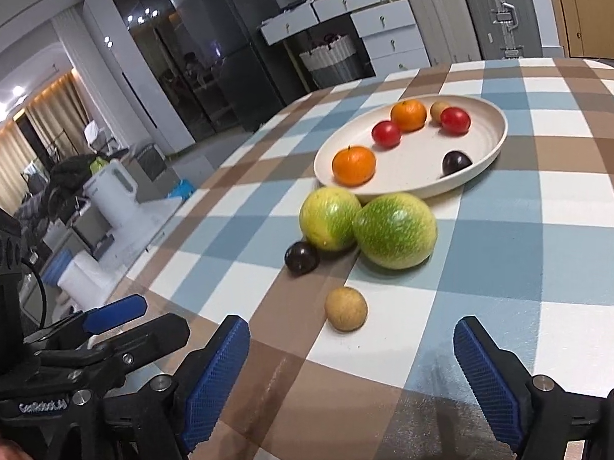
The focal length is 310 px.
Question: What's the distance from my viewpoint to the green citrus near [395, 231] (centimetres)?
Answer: Roughly 17.9 cm.

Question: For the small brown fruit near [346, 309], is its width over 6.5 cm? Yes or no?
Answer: no

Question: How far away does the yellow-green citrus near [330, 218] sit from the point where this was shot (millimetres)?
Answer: 213 mm.

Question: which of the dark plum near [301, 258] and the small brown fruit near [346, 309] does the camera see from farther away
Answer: The more distant is the dark plum.

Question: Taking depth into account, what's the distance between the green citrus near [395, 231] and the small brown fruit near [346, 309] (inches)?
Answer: About 2.1 in.

